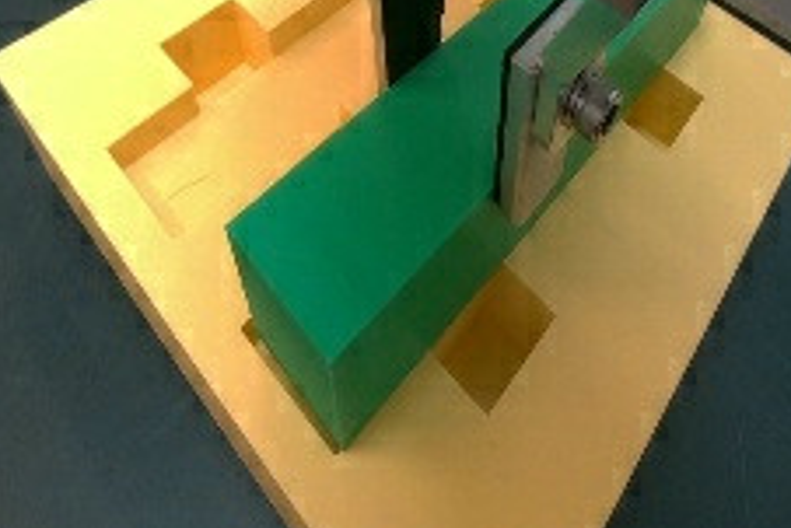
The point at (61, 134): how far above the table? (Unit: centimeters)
About 5.3 centimeters
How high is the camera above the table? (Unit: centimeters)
About 19.1 centimeters
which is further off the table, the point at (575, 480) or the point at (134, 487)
The point at (575, 480)
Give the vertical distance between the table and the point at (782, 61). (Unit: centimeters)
About 5.4 centimeters
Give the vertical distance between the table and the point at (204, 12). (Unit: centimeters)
About 5.3 centimeters
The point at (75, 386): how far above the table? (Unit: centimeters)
About 0.0 centimeters
